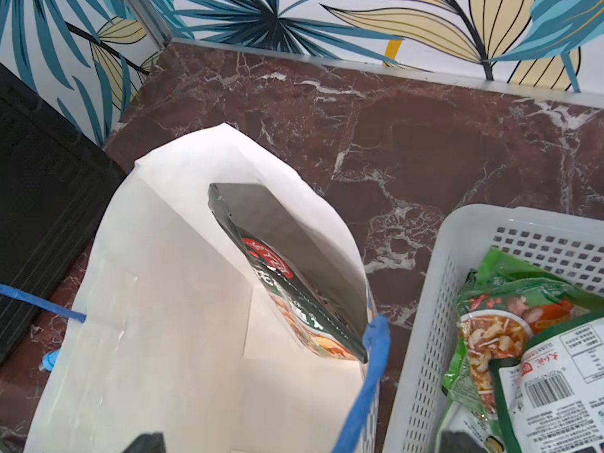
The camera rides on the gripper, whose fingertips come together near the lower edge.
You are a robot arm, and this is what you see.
(1) Which way, and how far, should the hand shift sideways to be centered on the white basket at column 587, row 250?
Solution: To line the gripper up with the white basket, it needs to move 26.3 centimetres right.
(2) The white basket — how far ahead of the fingertips along the approach axis?
Solution: In the pointing direction, the distance still to close between the jaws and the white basket is 24.3 centimetres.
